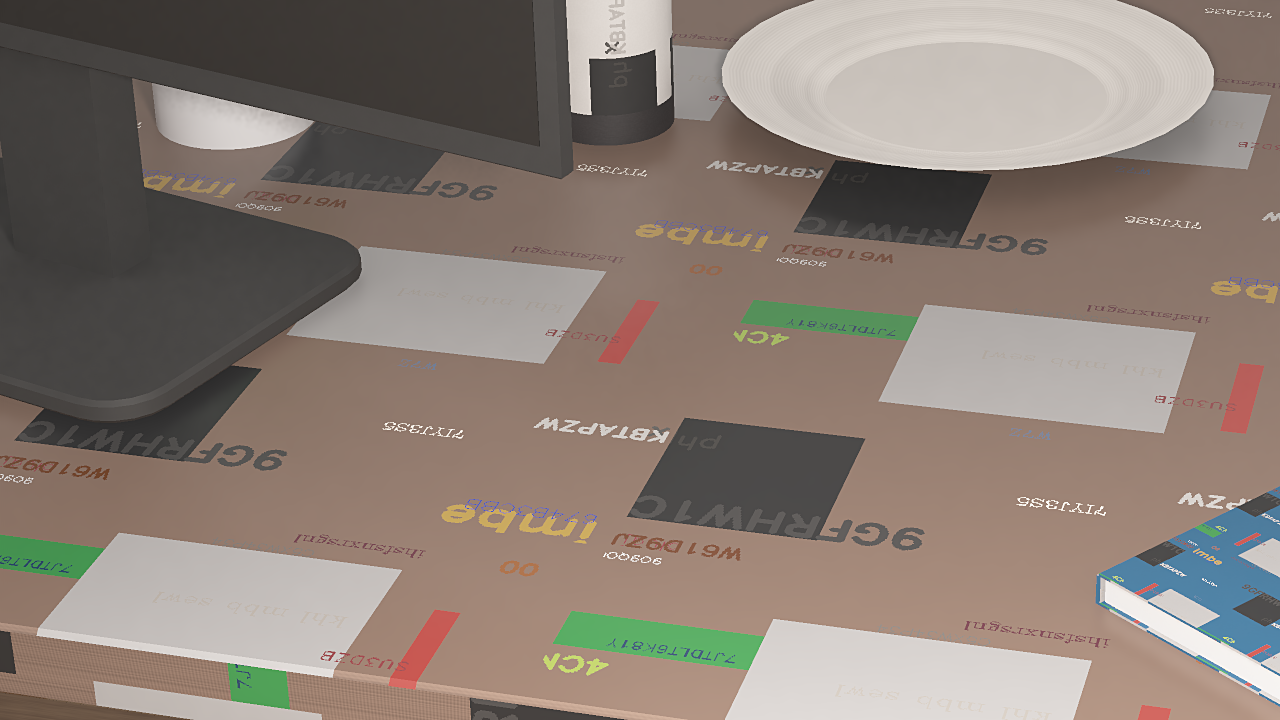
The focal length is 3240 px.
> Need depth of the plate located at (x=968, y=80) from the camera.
1.53 m
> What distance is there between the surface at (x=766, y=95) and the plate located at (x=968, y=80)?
0.10 m
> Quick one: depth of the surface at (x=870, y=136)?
1.48 m
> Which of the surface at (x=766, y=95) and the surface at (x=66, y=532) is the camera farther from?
The surface at (x=766, y=95)
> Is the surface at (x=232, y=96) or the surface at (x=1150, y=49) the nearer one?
The surface at (x=232, y=96)
